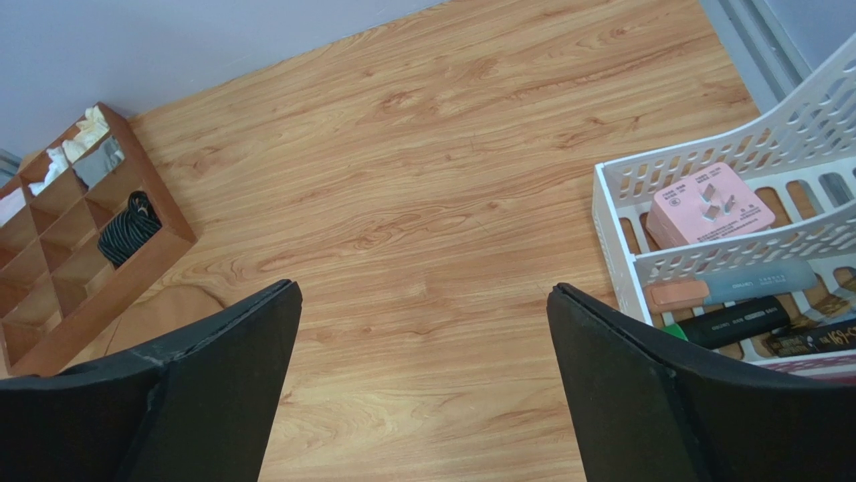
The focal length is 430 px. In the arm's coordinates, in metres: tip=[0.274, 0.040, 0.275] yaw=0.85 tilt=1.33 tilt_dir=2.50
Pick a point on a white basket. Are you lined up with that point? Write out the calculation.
White basket: at (608, 205)
Going straight down, the gripper lands at: (517, 381)
Offset right in the picture ~ 0.090 m
Offset up in the picture ~ 0.113 m
Picture right, in the arm's axes = (cos(yaw), sin(yaw)) = (cos(0.85), sin(0.85)) = (0.660, 0.751)
Picture up, in the arm's axes = (-sin(yaw), cos(yaw)) = (-0.751, 0.660)
Move = offset right * picture right + offset up * picture up = 0.090 * (0.660, 0.751) + 0.113 * (-0.751, 0.660) = (-0.025, 0.142) m
New position = tip + move = (0.274, 0.040) + (-0.025, 0.142) = (0.249, 0.182) m
Length of the move = sqrt((-0.025)**2 + 0.142**2) = 0.144 m
Lined up (within 0.02 m)? 0.144 >= 0.02, so no
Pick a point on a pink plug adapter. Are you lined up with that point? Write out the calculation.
Pink plug adapter: at (709, 213)
Going straight down, the gripper lands at: (517, 381)
Offset right in the picture ~ 0.164 m
Offset up in the picture ~ 0.109 m
Picture right, in the arm's axes = (cos(yaw), sin(yaw)) = (cos(0.85), sin(0.85)) = (0.660, 0.751)
Picture up, in the arm's axes = (-sin(yaw), cos(yaw)) = (-0.751, 0.660)
Move = offset right * picture right + offset up * picture up = 0.164 * (0.660, 0.751) + 0.109 * (-0.751, 0.660) = (0.026, 0.195) m
New position = tip + move = (0.274, 0.040) + (0.026, 0.195) = (0.300, 0.235) m
Length of the move = sqrt(0.026**2 + 0.195**2) = 0.197 m
Lined up (within 0.02 m)? 0.197 >= 0.02, so no
